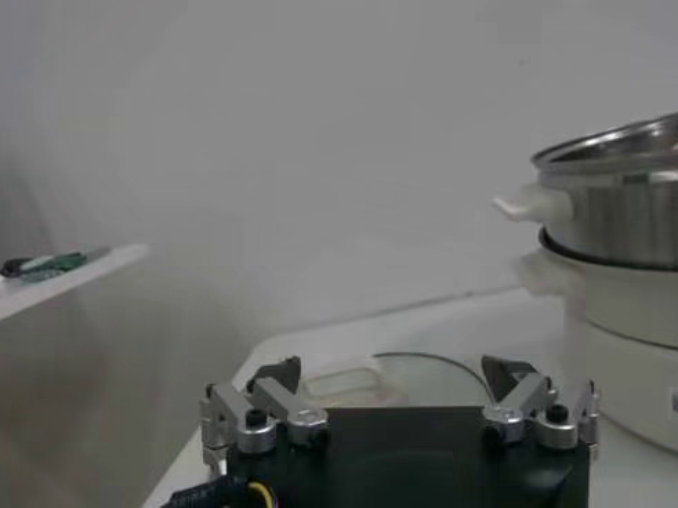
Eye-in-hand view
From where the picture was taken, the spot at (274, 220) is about 74.4 cm away.
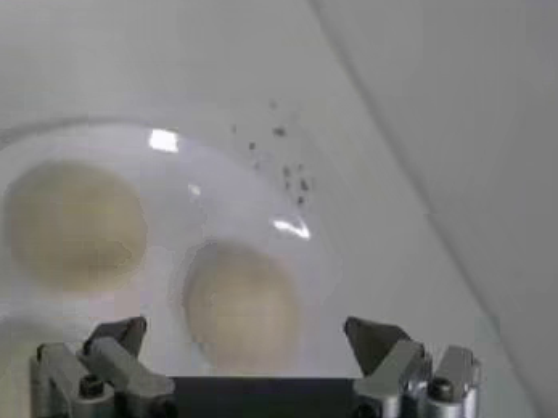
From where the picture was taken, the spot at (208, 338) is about 35.2 cm away.
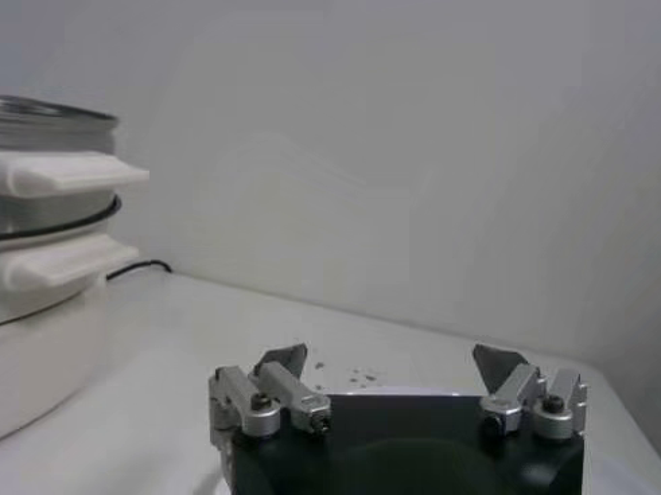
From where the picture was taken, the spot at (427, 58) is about 51.9 cm away.
